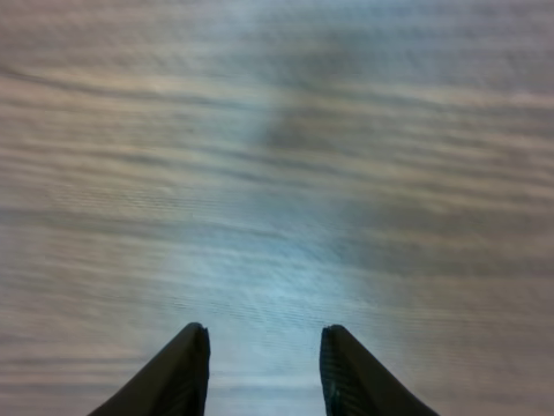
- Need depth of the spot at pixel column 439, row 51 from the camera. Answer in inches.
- Its depth is about 6.0 in.
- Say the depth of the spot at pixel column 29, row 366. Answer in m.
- It's 0.241 m away.
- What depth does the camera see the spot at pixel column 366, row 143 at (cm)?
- The depth is 16.9 cm.
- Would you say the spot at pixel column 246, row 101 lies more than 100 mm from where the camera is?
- Yep
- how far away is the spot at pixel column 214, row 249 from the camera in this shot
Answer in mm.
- 195 mm from the camera.
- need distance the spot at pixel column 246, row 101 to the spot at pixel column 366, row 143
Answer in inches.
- My estimate is 2.2 in.
